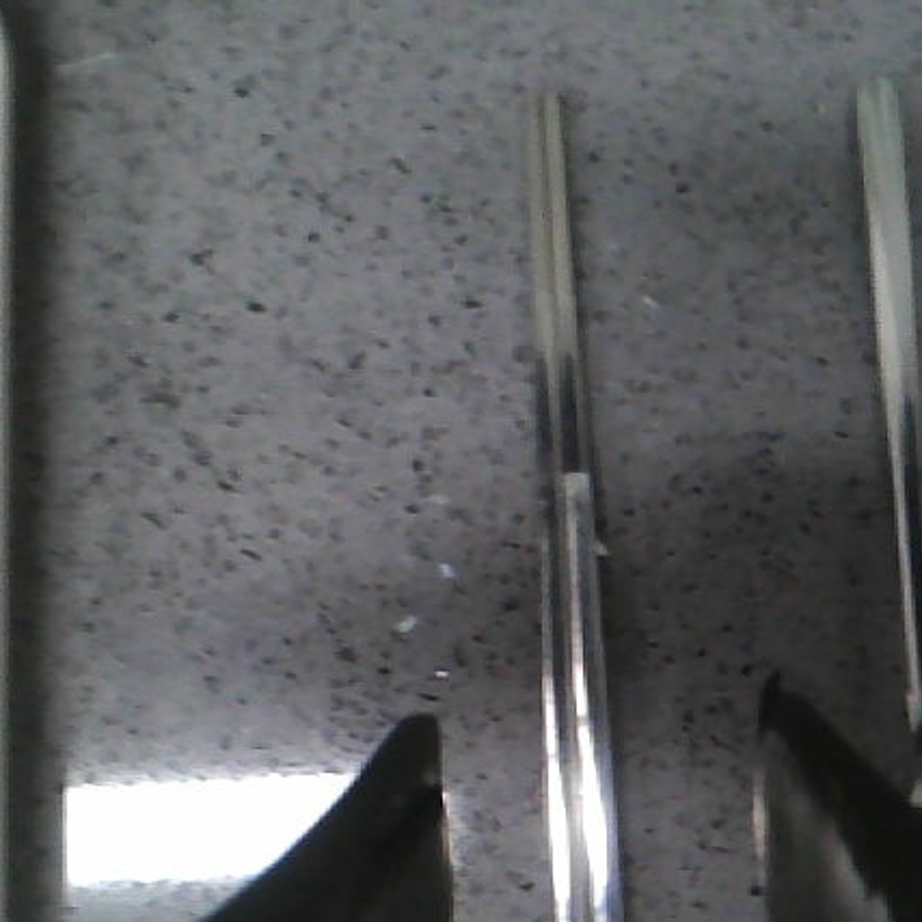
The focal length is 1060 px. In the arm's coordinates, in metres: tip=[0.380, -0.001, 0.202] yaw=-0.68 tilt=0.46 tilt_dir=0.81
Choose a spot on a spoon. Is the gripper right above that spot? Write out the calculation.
Spoon: at (879, 156)
Spot straight below the gripper: (588, 705)
Error right in the image ≈ 0.060 m
Error up in the image ≈ 0.106 m
Image right, in the arm's axes = (cos(yaw), sin(yaw)) = (cos(-0.68), sin(-0.68)) = (0.778, -0.629)
Image up, in the arm's axes = (-sin(yaw), cos(yaw)) = (0.629, 0.778)
Move = error right × image right + error up × image up = 0.060 × (0.778, -0.629) + 0.106 × (0.629, 0.778) = (0.113, 0.045) m
Target = tip + move = (0.380, -0.001) + (0.113, 0.045) = (0.493, 0.044) m
Distance to move = √(0.113² + 0.045²) = 0.122 m
Lined up (within 0.02 m)? 0.122 ≥ 0.02, so no
